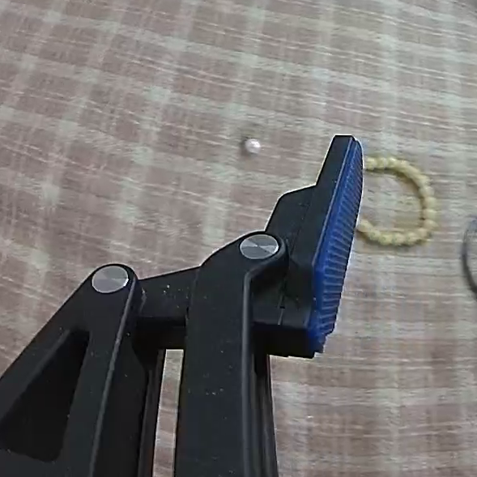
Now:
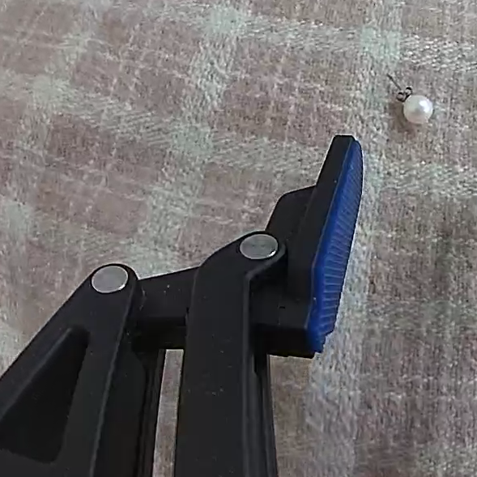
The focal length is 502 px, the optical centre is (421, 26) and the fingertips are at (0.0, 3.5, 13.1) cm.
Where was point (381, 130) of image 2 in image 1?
[236, 156]
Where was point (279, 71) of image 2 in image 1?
[186, 123]
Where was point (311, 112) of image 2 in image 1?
[201, 144]
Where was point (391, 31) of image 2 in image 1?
[242, 105]
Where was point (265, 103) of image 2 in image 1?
[179, 139]
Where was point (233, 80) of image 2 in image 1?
[163, 126]
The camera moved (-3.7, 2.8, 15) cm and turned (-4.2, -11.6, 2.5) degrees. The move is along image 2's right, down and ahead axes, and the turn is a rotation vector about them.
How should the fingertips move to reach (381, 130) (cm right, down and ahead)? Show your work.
Same point in image 1: (236, 156)
Lens distortion: too large to triangulate
Depth by eye ≈ 14.1 cm
Right of the camera = (x − centre x) × depth / focal length = (381 − 421) × 14.1 / 502 = -1.1 cm
Down from the camera = (y − centre y) × depth / focal length = (130 − 26) × 14.1 / 502 = 2.9 cm
Offset = (right, down, depth) − fingertips = (-1.1, 2.9, 14.1) − (0.0, 3.5, 13.1) = (-1.1, -0.6, 1.0) cm
Between the fingers? maybe
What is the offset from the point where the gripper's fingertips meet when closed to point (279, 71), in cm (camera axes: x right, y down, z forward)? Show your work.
Same point in image 1: (186, 123)
Lens distortion: too large to triangulate
Depth by eye ≈ 14.6 cm
Right of the camera = (x − centre x) × depth / focal length = (279 − 421) × 14.6 / 502 = -4.1 cm
Down from the camera = (y − centre y) × depth / focal length = (71 − 26) × 14.6 / 502 = 1.3 cm
Offset = (right, down, depth) − fingertips = (-4.1, 1.3, 14.6) − (0.0, 3.5, 13.1) = (-4.1, -2.2, 1.5) cm
Between the fingers? no
